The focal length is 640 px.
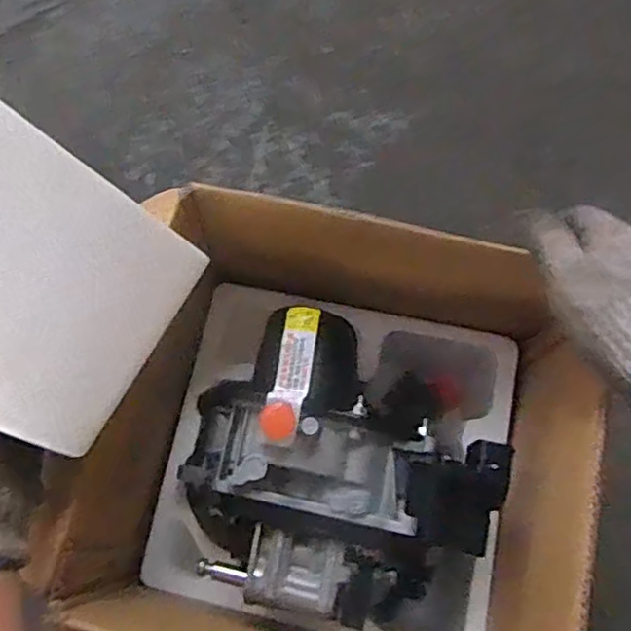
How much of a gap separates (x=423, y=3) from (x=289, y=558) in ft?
2.339

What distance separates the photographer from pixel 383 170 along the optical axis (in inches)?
32.73

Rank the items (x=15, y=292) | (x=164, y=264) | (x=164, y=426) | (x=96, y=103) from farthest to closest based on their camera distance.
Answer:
(x=96, y=103)
(x=164, y=426)
(x=164, y=264)
(x=15, y=292)

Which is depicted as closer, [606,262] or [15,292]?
[15,292]

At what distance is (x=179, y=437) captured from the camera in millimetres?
569

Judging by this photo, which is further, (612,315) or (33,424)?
(612,315)

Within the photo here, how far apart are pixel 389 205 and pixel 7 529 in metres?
0.599

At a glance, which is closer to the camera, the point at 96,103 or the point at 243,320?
the point at 243,320

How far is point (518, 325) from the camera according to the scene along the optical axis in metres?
0.585

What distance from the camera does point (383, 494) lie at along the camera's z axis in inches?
18.43

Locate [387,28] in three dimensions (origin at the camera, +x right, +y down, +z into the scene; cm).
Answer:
(9.0, -37.3, 84.0)

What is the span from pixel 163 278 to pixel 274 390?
0.420ft

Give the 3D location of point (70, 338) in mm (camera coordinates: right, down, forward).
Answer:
(-141, 13, 357)

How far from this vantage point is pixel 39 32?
84.5cm

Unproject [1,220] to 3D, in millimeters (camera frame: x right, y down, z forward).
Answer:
(-158, -48, 310)

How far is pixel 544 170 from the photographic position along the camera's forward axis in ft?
2.708

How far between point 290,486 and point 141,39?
0.666 meters

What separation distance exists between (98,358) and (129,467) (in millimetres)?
178

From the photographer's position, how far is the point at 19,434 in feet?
1.137

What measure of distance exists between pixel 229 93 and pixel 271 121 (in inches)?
2.71

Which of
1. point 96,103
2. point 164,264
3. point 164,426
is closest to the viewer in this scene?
point 164,264

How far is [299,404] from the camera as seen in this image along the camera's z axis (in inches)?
17.94

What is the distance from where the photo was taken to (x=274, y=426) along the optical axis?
447mm
